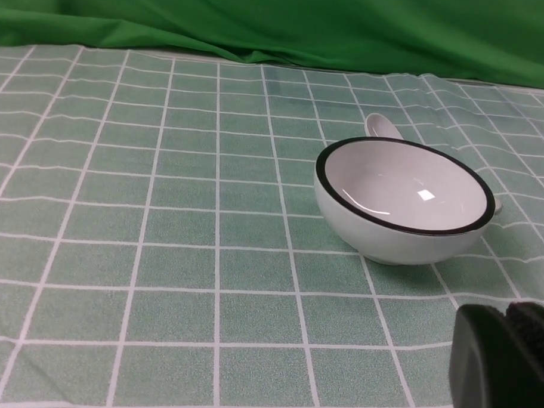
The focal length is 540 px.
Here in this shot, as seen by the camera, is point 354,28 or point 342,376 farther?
point 354,28

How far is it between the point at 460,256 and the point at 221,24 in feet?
1.24

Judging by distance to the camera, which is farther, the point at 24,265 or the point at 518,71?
the point at 518,71

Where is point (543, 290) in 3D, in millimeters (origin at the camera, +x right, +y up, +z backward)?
(178, -57, -350)

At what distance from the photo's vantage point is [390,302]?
323 mm

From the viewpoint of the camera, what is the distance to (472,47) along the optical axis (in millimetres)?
628

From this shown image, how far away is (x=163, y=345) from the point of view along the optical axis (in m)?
0.28

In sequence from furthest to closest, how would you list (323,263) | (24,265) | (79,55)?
(79,55) > (323,263) > (24,265)

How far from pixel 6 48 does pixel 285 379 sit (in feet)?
1.50

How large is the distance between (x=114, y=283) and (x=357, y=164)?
0.18 metres

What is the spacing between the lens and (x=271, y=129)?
19.13 inches

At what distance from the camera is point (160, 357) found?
0.890ft

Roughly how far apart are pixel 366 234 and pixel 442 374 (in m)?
0.08

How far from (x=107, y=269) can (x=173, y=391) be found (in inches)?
3.63

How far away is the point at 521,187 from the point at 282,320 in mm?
268

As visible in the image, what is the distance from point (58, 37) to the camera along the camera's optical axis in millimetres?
564

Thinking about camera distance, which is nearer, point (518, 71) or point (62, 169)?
point (62, 169)

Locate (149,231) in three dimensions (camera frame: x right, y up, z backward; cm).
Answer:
(-7.9, -1.7, -34.9)

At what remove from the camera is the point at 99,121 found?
45.3 cm

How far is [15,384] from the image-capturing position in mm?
249

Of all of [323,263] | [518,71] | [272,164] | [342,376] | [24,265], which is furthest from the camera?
[518,71]

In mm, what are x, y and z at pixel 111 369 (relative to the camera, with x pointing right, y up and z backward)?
(-77, -80, -263)

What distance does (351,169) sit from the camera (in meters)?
0.37
